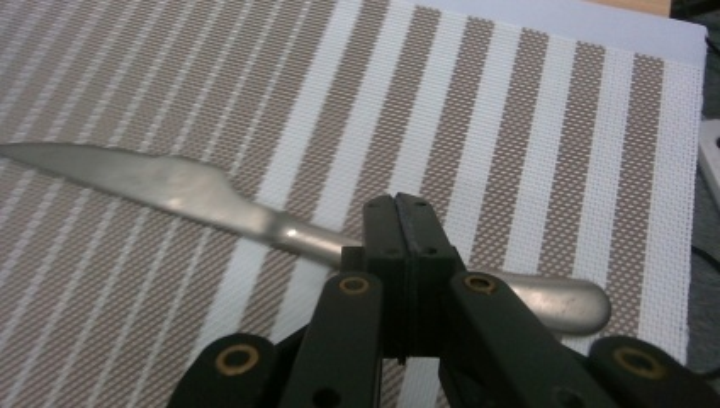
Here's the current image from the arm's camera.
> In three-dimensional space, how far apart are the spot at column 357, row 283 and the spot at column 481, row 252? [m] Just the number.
0.067
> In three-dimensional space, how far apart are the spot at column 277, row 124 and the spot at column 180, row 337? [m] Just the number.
0.082
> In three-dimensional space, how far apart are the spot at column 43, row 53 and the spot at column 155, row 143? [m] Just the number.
0.071
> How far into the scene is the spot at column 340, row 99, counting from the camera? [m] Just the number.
0.145
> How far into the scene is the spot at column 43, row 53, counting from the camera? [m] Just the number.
0.156
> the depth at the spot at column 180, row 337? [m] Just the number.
0.121
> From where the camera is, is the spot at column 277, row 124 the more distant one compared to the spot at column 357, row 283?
Yes.
